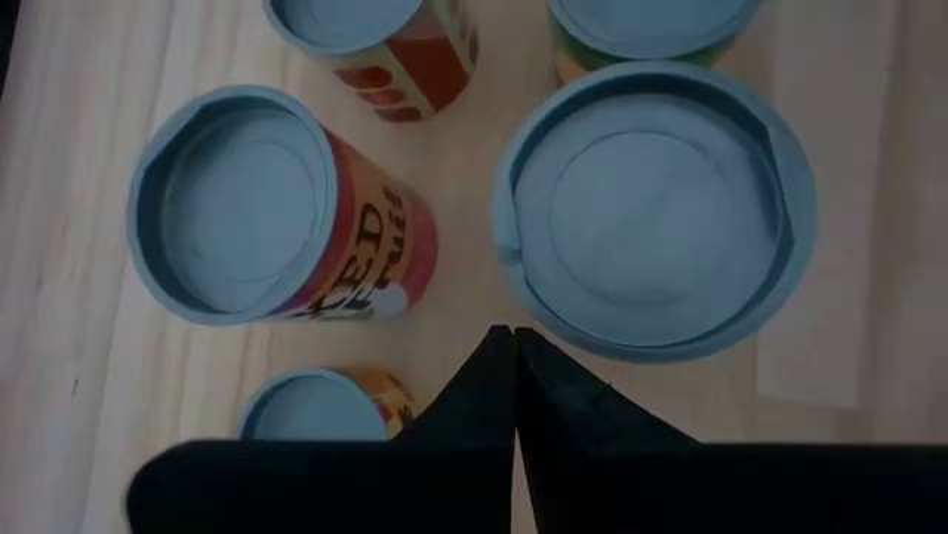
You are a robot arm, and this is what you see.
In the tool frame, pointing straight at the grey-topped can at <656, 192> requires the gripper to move up.
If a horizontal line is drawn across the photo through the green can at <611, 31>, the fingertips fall below it.
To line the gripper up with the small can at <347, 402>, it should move 6 centimeters to the left and 4 centimeters down.
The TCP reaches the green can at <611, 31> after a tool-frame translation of 3 centimeters to the right, 7 centimeters up and 5 centimeters forward.
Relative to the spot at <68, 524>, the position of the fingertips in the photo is higher.
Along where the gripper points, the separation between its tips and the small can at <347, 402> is 4 centimeters.
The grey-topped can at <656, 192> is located 5 centimeters from the end effector's fingertips.
